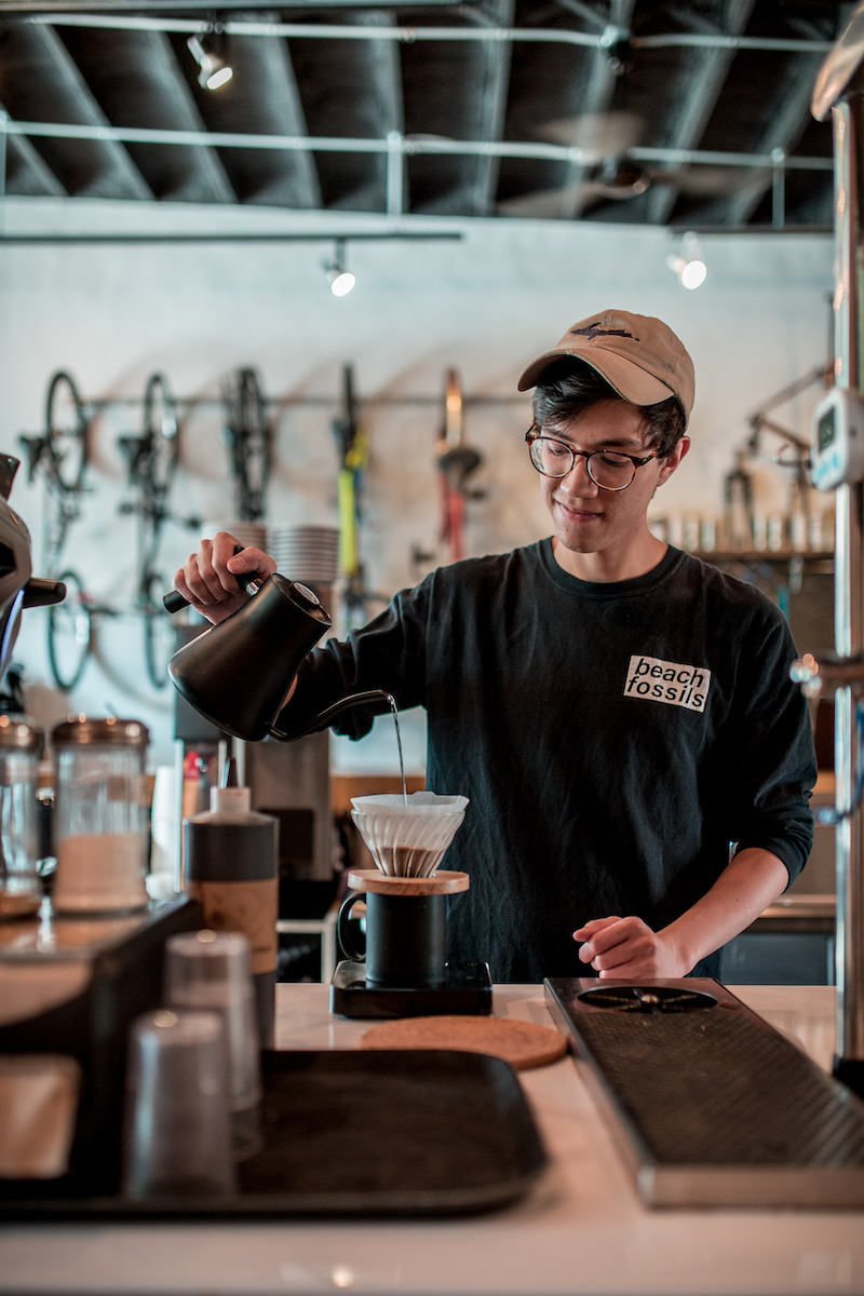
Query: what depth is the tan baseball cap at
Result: Around 1.77 meters.
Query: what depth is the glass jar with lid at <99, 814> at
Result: Around 1.28 meters.
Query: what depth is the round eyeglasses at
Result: Around 1.81 meters.
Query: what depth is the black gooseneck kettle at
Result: Around 1.57 meters.
